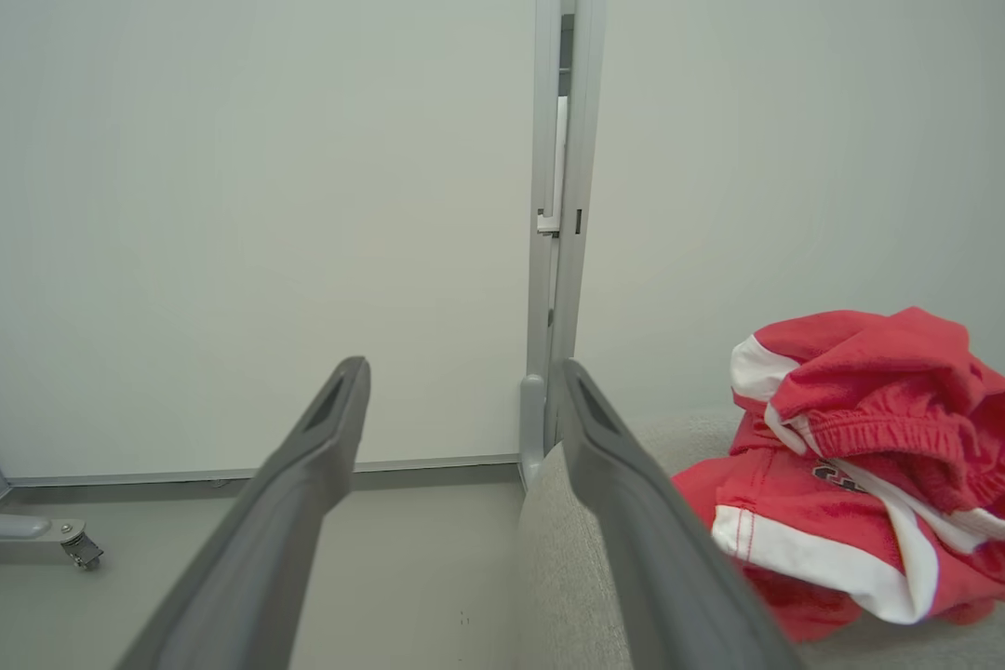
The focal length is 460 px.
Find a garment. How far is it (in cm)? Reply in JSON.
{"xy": [868, 499], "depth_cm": 21.0}
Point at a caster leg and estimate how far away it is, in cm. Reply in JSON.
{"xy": [83, 550], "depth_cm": 67.9}
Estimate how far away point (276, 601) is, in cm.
6.3
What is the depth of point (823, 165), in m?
0.628
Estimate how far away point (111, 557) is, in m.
0.723
